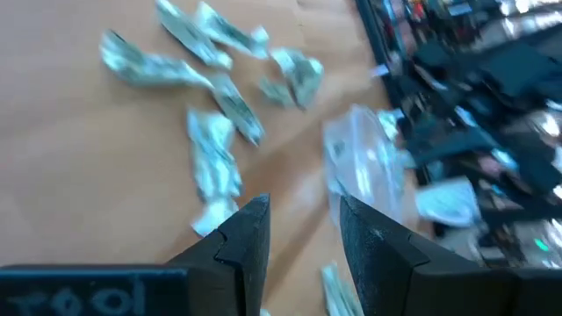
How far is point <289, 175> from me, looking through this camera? 25.4 centimetres
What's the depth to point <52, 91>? 12.3 centimetres
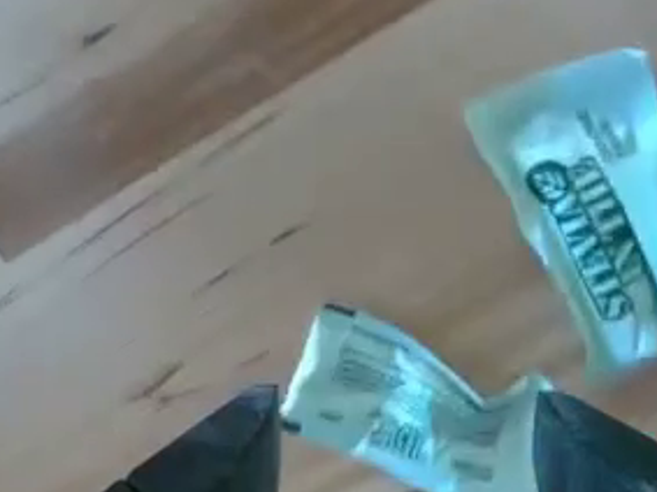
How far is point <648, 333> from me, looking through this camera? 14.6 centimetres
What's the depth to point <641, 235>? 14.6 centimetres
